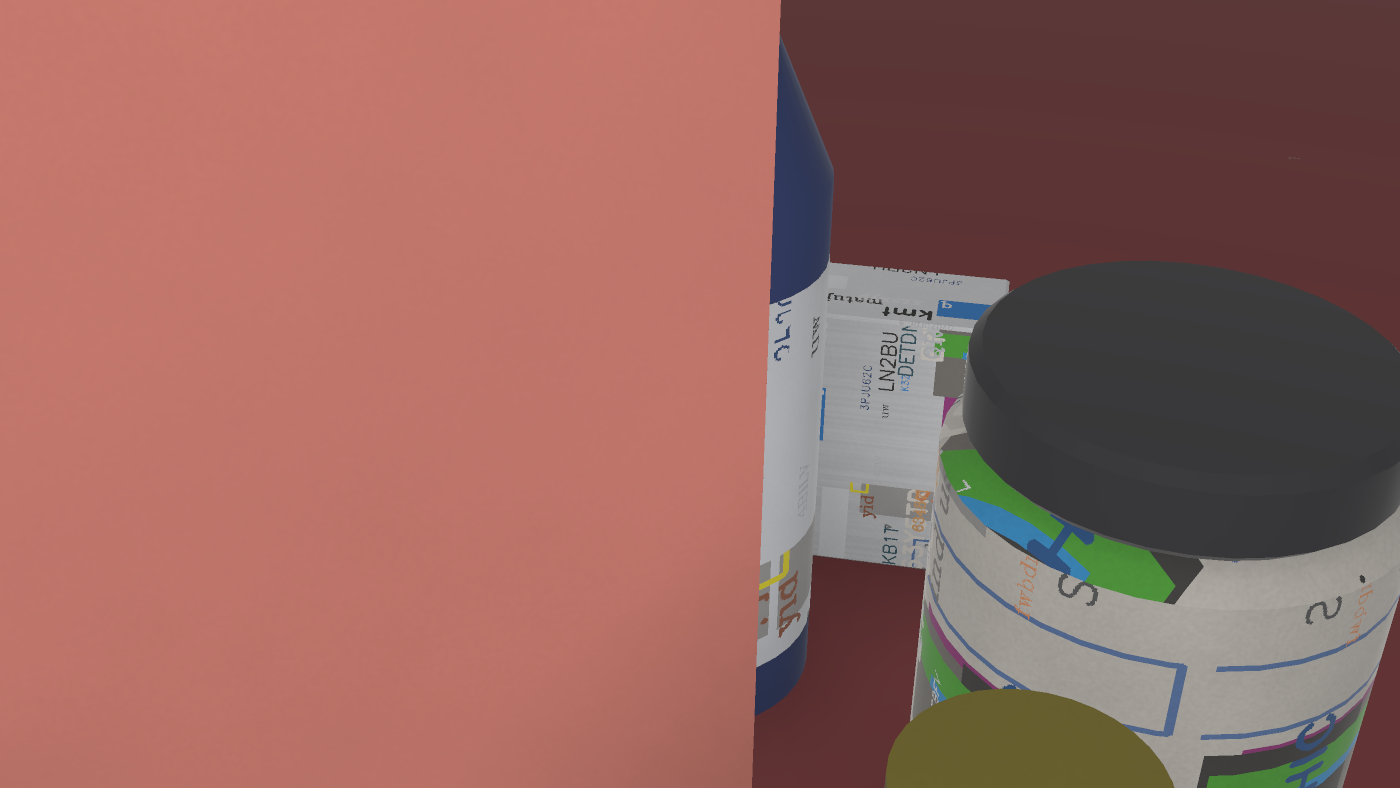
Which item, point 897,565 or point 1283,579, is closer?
point 1283,579

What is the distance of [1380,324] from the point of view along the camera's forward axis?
54.0 centimetres

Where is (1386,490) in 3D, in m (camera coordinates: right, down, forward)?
(0.100, 0.014, 0.236)

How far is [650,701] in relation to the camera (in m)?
0.212

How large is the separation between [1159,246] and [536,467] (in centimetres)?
44.5

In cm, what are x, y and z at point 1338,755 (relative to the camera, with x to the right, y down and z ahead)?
(10.3, 5.8, 26.3)

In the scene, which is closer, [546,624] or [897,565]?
[546,624]

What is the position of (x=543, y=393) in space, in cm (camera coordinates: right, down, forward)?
(-1.8, 0.0, 18.2)

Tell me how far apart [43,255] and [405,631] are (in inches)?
2.45

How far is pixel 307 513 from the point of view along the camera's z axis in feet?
0.587

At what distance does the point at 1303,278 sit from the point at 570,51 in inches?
18.18

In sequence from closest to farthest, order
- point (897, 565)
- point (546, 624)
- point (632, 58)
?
point (632, 58) < point (546, 624) < point (897, 565)

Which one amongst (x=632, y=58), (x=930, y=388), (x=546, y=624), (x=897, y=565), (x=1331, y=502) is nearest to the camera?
(x=632, y=58)

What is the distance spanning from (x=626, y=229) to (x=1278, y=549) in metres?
0.114

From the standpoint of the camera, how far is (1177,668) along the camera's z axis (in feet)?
0.790

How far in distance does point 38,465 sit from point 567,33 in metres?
0.069

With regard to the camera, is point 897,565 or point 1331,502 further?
point 897,565

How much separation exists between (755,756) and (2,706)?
0.703 ft

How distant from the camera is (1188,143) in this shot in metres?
0.669

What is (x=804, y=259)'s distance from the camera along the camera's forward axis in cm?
32.2

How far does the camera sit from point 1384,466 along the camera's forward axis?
0.233 m

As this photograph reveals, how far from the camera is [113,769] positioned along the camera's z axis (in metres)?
0.186

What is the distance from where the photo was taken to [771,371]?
1.080 feet
